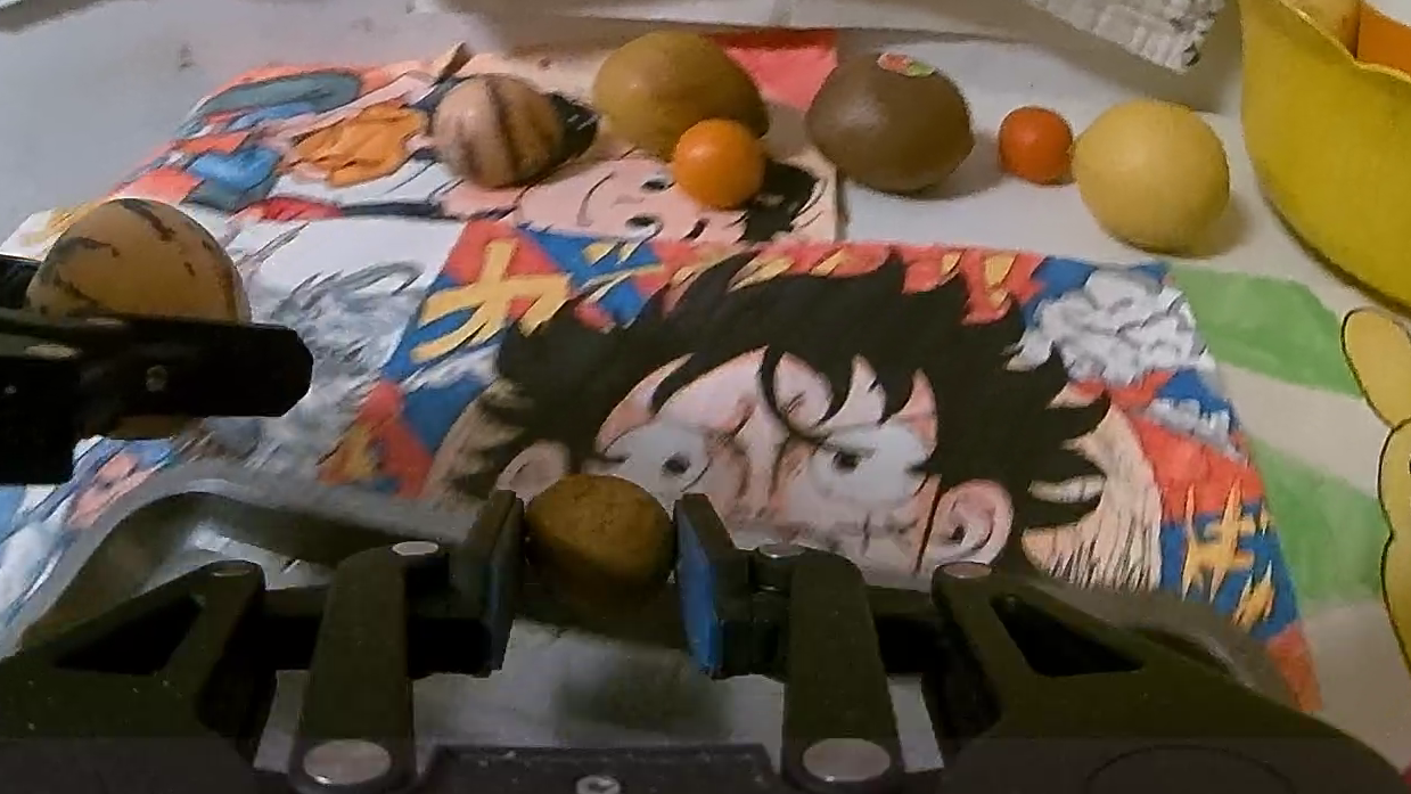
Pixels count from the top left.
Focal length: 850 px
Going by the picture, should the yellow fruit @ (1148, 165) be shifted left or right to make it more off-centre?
right
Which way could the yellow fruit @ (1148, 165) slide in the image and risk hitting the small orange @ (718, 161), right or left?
left
